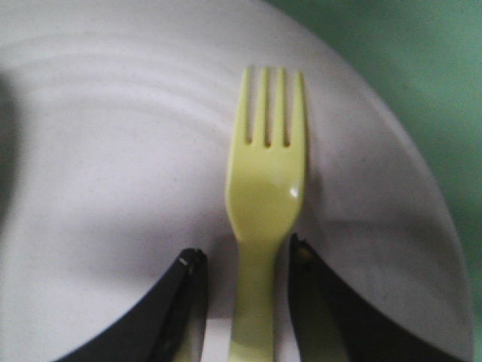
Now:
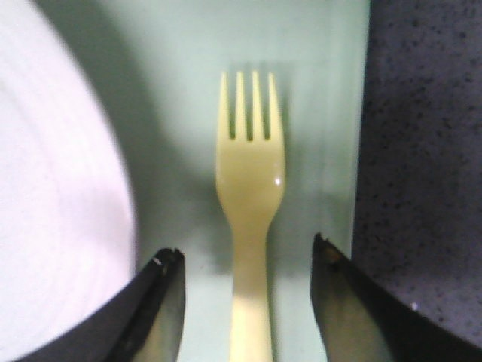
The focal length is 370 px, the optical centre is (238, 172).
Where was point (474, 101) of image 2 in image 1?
out of view
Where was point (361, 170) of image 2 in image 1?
out of view
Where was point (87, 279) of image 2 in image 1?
out of view
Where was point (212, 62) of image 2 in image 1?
out of view
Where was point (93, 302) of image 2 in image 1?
out of view
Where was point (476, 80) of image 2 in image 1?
out of view
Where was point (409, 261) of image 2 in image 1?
out of view
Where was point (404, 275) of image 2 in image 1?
out of view
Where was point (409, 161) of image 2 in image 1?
out of view
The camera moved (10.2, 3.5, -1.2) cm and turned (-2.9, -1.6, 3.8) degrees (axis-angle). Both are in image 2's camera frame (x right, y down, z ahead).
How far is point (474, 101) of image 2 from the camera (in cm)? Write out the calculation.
In image 1: out of view, so can't triangulate
Estimated depth ≈ 13.2 cm
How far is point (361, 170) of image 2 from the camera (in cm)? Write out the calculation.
In image 1: out of view, so can't triangulate
Estimated depth ≈ 13.9 cm
